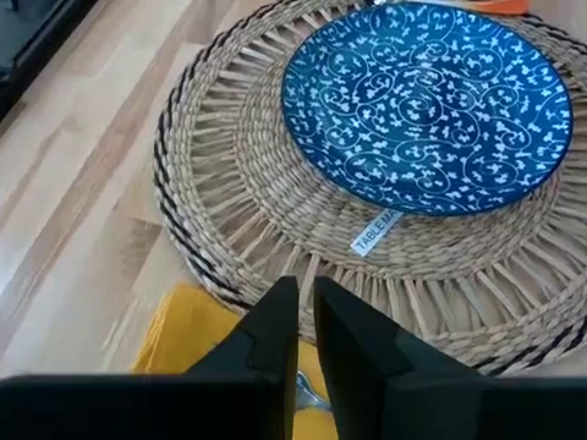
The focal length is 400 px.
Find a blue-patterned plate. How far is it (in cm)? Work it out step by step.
Position in the image: (428, 102)
Opposite edges: (283, 92), (571, 126)
Size in the image = √((571 - 283)² + (126 - 92)²) = 290 px
Real size ≈ 20.6 cm
Depth = focal length × real size / size in the image = 400 × 20.6 / 290 = 28.4 cm
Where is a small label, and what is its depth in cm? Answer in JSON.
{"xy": [379, 226], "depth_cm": 27.3}
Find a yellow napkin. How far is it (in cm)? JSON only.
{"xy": [191, 324], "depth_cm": 22.8}
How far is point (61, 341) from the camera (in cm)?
26.3
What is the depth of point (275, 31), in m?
0.370
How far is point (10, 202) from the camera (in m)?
0.315
